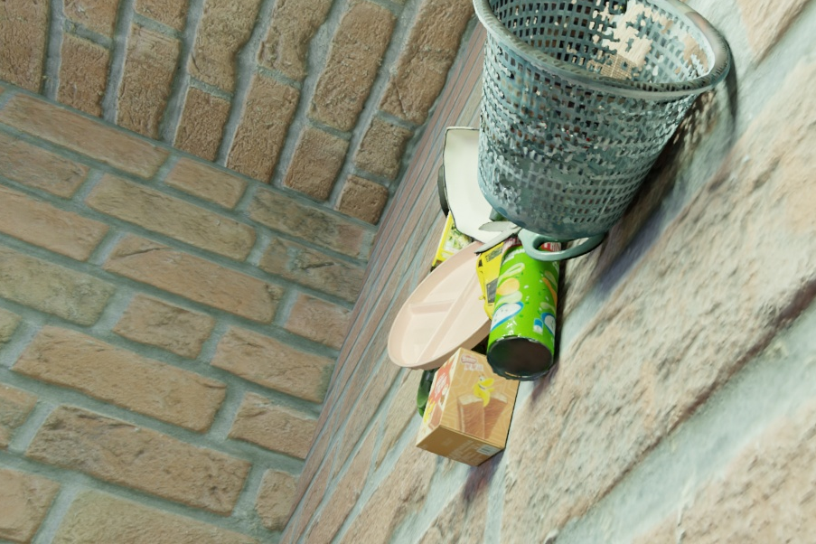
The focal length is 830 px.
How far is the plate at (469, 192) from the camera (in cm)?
116.9
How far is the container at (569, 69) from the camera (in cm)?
91.8
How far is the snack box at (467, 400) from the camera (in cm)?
92.9
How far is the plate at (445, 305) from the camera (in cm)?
111.2
